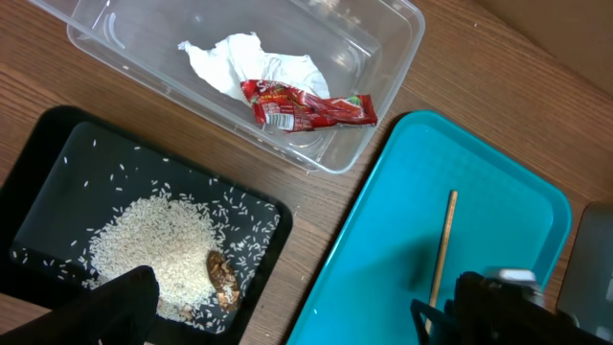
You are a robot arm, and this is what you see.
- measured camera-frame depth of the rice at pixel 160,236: 34.7 centimeters
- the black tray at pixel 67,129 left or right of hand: left
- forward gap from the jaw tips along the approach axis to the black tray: 24.4 centimeters
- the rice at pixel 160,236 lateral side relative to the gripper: left
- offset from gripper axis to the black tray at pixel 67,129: 25.6 centimeters to the left, 3.1 centimeters down
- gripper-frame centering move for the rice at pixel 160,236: 16.5 centimeters to the left, 14.3 centimeters down
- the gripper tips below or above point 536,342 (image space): above
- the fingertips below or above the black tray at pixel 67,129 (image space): below
